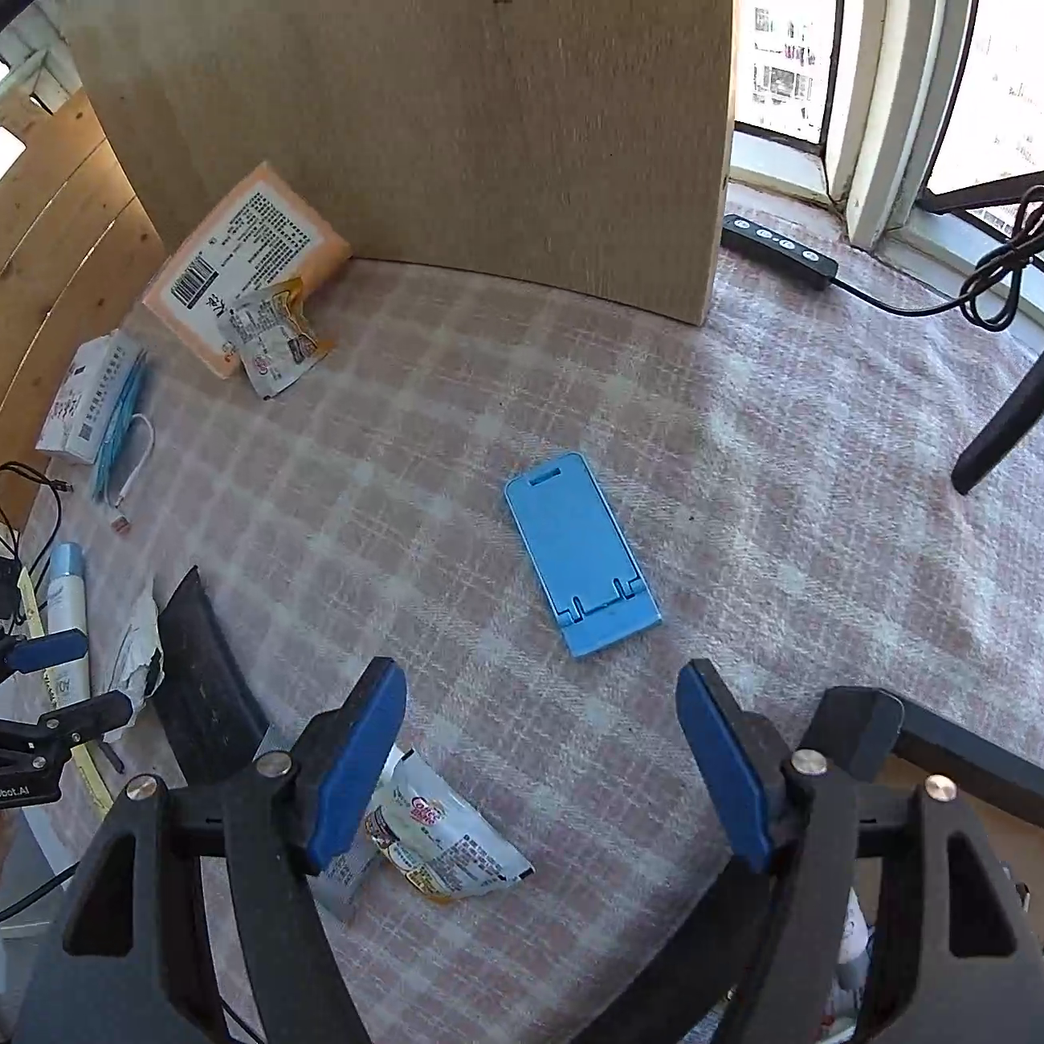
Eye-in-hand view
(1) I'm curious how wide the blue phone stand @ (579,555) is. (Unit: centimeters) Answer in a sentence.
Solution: The real-world width of the blue phone stand @ (579,555) is close to 3.7 cm.
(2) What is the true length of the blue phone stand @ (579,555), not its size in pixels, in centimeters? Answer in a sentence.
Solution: Based on the photo, the length of the blue phone stand @ (579,555) is estimated at 7.6 cm.
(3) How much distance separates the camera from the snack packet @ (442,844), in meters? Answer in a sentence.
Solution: The range from the camera to the snack packet @ (442,844) is 0.149 m.
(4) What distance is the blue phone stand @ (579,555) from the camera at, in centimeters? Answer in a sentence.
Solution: The estimated depth of the blue phone stand @ (579,555) from the camera is 18.7 cm.
